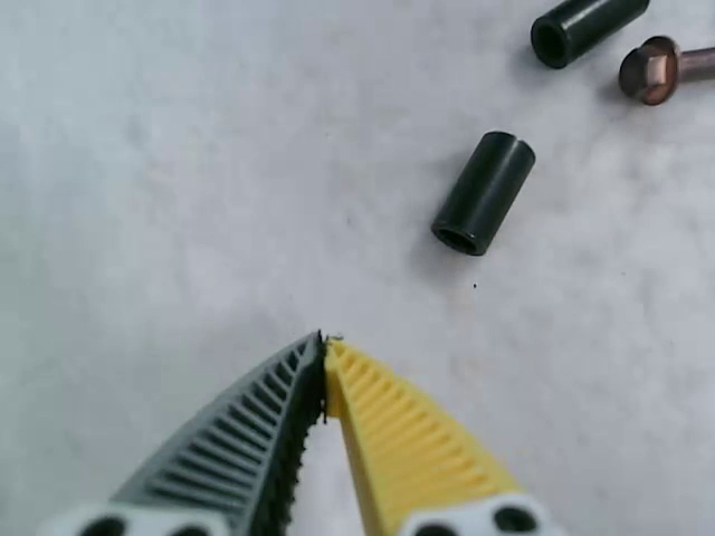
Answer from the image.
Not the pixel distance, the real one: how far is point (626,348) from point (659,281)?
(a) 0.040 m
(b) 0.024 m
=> b
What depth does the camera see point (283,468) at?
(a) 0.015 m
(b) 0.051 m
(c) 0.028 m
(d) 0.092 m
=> d
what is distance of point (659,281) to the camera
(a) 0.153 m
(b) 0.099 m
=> a
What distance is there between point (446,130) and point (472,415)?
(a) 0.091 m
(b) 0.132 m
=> a
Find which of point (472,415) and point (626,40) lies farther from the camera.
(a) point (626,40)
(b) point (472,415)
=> a
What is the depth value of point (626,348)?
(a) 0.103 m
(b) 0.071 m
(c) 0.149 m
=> c
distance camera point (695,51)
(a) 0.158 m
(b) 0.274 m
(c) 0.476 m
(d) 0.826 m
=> a
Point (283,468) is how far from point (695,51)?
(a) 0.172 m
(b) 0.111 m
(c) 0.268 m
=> a
